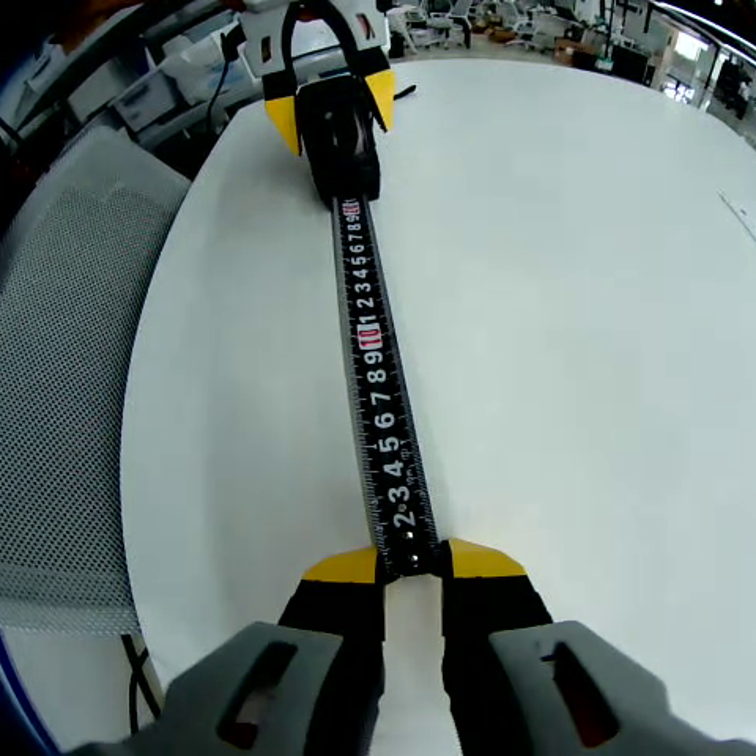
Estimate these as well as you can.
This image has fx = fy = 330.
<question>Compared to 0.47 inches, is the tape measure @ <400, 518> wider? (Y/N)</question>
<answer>Y</answer>
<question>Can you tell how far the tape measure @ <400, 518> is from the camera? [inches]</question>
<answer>Approximately 4.6 inches.</answer>
